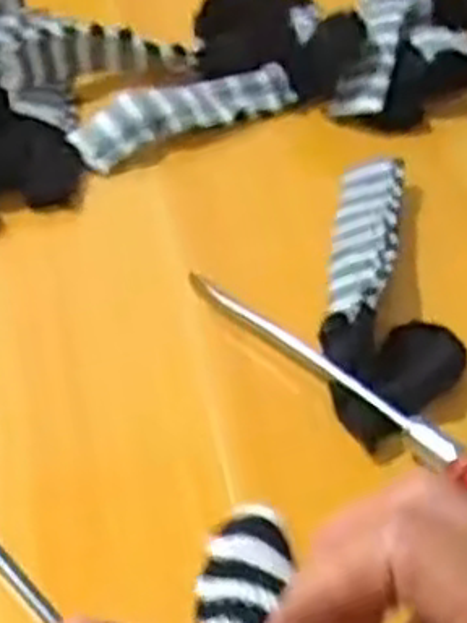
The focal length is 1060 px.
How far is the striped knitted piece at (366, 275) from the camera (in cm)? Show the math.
Opposite edges: (343, 177), (423, 411)
Physical size ≈ 11.4 cm
Size in the image = √((423 − 343)² + (411 − 177)²) = 247 px
Depth = focal length × physical size ÷ size in the image = 1060 × 11.4 ÷ 247 = 48.9 cm
